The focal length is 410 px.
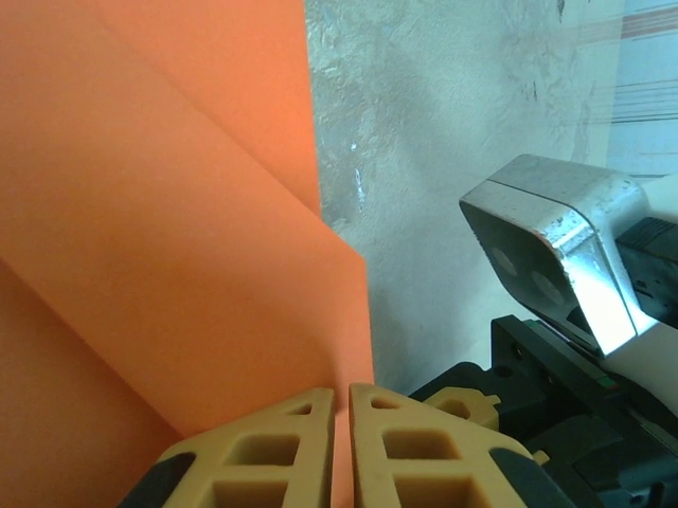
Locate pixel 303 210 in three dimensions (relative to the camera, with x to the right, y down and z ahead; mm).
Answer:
(-6, -8, 76)

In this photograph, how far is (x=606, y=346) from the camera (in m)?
0.093

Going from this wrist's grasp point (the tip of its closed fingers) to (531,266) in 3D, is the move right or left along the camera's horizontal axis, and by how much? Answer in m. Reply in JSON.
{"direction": "right", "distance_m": 0.046}

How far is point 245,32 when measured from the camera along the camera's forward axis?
0.263ft

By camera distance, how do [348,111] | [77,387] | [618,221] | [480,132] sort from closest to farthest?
[77,387]
[618,221]
[348,111]
[480,132]

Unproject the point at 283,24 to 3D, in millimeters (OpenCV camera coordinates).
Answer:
(-11, -48, 87)

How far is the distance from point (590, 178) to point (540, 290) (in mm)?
30

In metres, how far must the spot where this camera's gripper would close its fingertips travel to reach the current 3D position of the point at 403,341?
0.062

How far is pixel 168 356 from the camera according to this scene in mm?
63

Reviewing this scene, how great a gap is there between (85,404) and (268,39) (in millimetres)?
75

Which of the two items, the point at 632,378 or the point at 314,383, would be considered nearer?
the point at 314,383

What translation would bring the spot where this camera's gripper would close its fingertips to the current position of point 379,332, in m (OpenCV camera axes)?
(0.014, -0.007, 0.044)

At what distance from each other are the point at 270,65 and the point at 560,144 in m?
0.297

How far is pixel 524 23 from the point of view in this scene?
0.215 metres

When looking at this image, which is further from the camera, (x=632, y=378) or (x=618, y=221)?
(x=632, y=378)

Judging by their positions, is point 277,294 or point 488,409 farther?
point 488,409

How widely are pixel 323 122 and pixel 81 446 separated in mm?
83

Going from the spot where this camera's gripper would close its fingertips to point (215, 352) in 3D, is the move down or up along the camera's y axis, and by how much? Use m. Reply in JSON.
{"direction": "up", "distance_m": 0.017}

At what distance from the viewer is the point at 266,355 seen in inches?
2.96

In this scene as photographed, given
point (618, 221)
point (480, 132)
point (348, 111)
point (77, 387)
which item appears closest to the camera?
point (77, 387)

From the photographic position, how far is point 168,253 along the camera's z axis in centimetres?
6.0

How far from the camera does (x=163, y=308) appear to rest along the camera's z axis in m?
0.061

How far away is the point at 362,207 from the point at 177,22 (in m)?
0.068

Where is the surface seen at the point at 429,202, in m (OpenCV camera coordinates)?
(0.035, -0.018, 0.154)

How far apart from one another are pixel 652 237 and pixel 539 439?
6.0cm

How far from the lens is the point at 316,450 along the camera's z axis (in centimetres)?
6.4

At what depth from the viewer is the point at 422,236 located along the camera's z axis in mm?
153
